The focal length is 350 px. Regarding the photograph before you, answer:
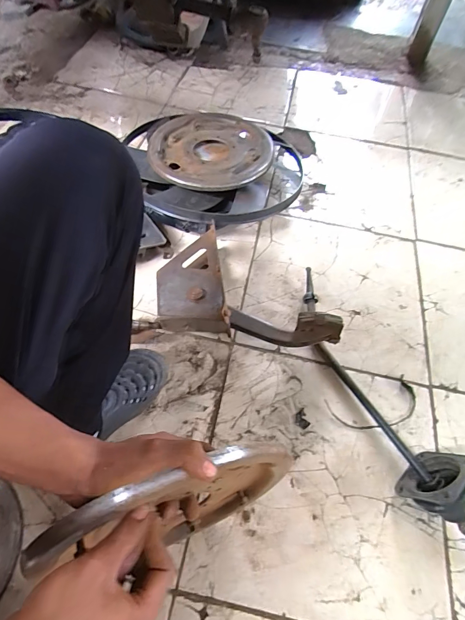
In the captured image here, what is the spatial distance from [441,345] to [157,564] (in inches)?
25.40

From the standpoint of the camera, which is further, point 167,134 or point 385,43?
point 385,43

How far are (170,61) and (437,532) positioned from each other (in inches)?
57.67

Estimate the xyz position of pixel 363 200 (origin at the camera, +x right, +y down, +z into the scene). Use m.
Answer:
(0.334, -0.280, 0.885)

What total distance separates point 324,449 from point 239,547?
205 millimetres

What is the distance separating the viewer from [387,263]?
80.3cm

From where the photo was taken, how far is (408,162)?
94.3 cm

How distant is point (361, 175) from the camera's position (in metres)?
0.925

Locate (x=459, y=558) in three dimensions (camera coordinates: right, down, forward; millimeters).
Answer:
(345, 378, 526)

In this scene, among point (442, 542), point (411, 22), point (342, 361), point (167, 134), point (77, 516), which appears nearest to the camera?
point (77, 516)

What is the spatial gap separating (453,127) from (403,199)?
0.338 m

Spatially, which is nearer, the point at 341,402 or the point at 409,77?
the point at 341,402

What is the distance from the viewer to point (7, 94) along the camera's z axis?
41.01 inches

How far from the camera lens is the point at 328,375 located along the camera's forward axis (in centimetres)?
67.2

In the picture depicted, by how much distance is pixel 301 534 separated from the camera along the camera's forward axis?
0.536 meters

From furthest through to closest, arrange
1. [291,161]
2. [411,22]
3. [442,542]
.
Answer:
1. [411,22]
2. [291,161]
3. [442,542]

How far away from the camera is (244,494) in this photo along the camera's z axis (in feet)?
1.573

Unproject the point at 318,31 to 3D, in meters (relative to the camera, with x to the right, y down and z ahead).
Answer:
(0.289, -0.939, 1.168)

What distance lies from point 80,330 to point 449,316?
0.717 m

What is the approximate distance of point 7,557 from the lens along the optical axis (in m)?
0.485

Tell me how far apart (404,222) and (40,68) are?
4.159 ft

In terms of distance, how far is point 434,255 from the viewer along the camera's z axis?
2.667 feet
